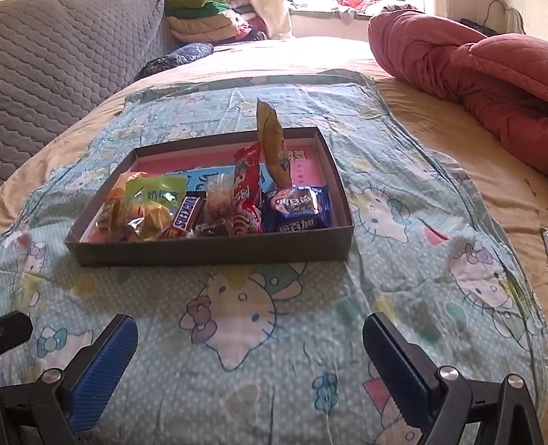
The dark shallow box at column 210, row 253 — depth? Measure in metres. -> approx. 0.242 metres
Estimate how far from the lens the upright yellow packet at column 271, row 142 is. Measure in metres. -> approx. 0.281 metres
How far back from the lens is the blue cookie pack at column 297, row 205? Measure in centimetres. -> approx. 26.1 centimetres
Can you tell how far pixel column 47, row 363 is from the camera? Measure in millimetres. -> approx. 158 millimetres
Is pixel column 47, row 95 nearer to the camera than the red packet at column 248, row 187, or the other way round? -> the red packet at column 248, row 187
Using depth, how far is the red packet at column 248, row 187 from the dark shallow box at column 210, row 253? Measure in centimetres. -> approx. 7.3 centimetres
